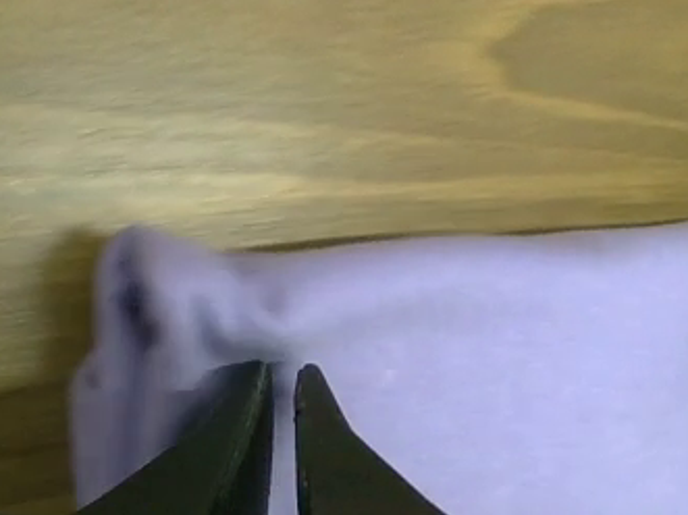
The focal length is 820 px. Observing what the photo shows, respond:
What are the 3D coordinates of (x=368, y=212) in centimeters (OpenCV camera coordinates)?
(0.5, -1.0, 18.3)

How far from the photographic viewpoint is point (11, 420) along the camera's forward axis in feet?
0.448

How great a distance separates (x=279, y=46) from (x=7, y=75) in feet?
0.180

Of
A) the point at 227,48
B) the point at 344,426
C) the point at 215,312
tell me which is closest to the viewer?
the point at 344,426

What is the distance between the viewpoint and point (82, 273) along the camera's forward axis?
5.61 inches

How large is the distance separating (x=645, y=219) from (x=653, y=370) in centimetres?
4.6

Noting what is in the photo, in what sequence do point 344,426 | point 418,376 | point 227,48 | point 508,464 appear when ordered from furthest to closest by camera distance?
1. point 508,464
2. point 418,376
3. point 227,48
4. point 344,426

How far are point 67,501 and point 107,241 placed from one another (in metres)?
0.047

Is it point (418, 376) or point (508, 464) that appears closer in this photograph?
point (418, 376)

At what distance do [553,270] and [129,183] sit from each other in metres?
0.109

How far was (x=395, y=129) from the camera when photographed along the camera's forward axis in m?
0.186

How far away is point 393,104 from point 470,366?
0.063 metres

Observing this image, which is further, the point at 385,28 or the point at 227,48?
the point at 385,28

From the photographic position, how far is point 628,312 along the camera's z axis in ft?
0.749

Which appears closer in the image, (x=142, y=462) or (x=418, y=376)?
(x=142, y=462)

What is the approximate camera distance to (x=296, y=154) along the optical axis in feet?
0.557

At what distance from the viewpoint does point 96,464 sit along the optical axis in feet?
0.452

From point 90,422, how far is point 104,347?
0.014 meters

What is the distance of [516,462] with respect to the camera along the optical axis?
20.5 centimetres

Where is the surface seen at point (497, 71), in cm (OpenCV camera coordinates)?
(3.8, -4.6, 20.5)

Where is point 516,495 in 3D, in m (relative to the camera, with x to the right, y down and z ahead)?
(0.044, 0.061, 0.208)

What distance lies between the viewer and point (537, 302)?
7.95 inches

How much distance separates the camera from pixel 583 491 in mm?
223
